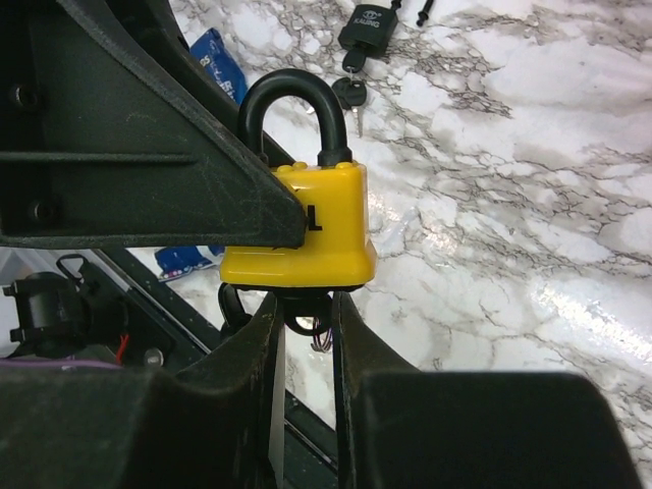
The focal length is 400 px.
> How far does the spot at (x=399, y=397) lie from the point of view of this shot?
33 millimetres from the camera.
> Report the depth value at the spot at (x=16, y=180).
103 millimetres or so.
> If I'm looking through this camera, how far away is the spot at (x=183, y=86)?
Its depth is about 135 millimetres.
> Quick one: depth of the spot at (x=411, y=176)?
Roughly 434 millimetres.
